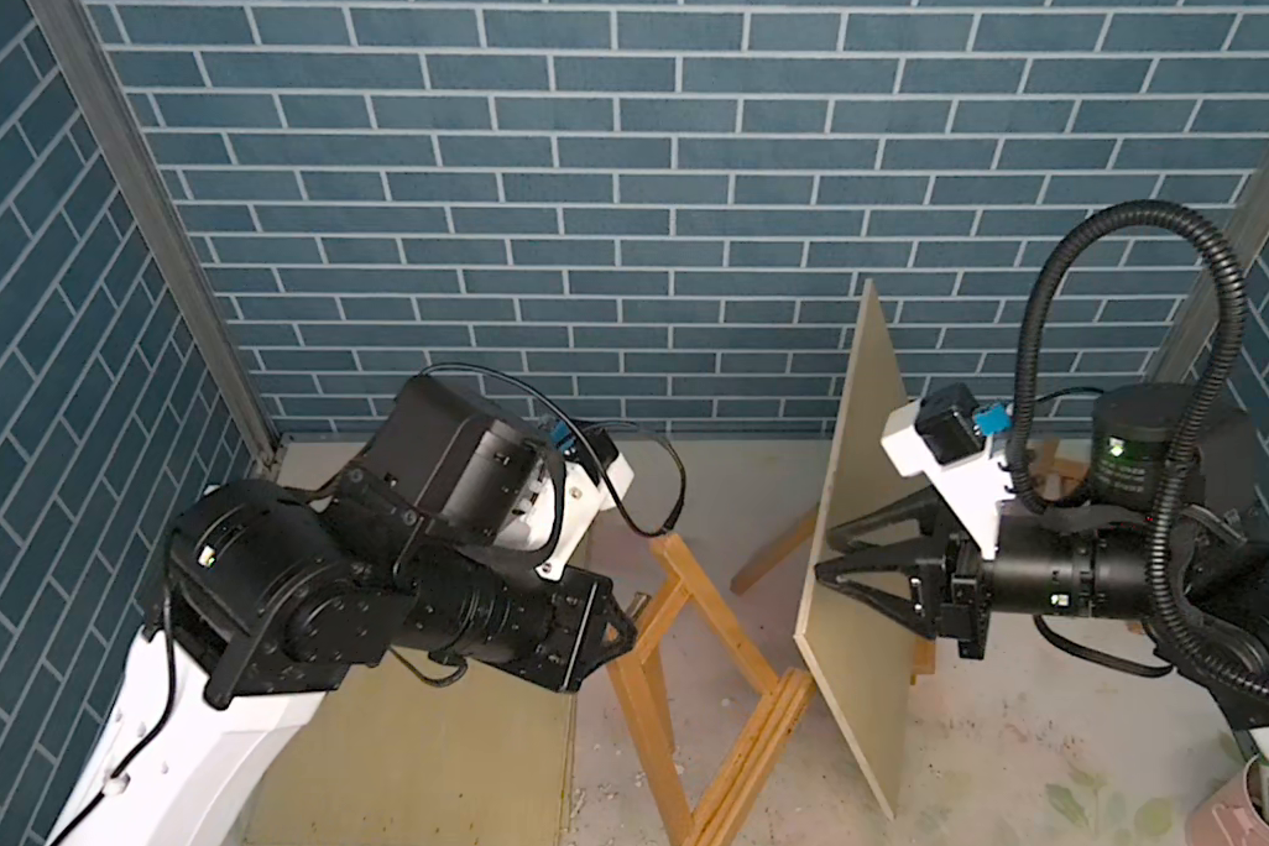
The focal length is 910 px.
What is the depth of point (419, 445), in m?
0.393
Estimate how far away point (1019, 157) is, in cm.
96.2
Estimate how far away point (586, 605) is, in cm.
47.7
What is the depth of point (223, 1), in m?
0.846
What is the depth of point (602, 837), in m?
0.889
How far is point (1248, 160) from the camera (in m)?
0.970
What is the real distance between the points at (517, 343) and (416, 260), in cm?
15.7
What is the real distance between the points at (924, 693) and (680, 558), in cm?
48.2
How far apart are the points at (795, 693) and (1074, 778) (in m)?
0.383
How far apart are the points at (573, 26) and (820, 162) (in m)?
0.286
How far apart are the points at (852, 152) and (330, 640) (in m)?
0.808
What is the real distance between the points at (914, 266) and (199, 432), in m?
0.886
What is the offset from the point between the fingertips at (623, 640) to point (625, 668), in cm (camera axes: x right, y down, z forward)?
0.1, 1.8, 0.2
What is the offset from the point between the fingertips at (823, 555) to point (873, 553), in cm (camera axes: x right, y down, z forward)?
2.2, -0.3, -4.5
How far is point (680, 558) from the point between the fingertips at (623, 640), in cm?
7.1
